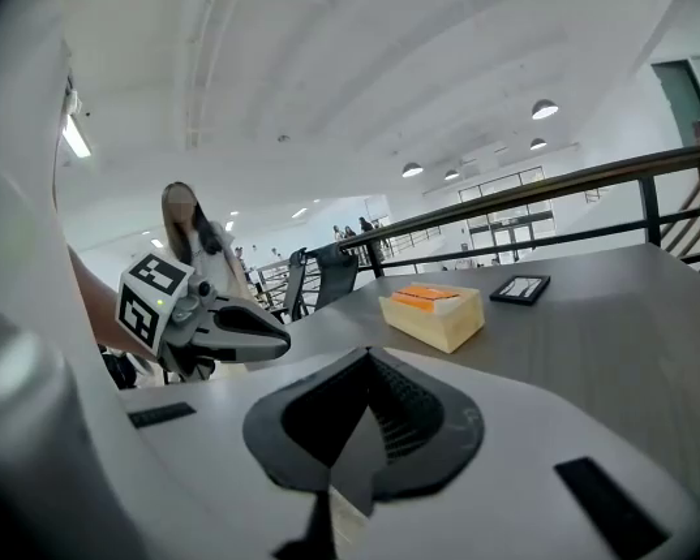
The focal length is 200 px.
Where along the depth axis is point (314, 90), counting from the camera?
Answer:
236 centimetres.
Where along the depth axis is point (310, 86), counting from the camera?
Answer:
226 centimetres.
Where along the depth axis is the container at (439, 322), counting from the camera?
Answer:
32 centimetres.
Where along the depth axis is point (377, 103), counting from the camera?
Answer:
291 centimetres.
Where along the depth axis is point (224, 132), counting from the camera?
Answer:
261 centimetres.
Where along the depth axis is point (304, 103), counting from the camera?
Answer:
260 centimetres.
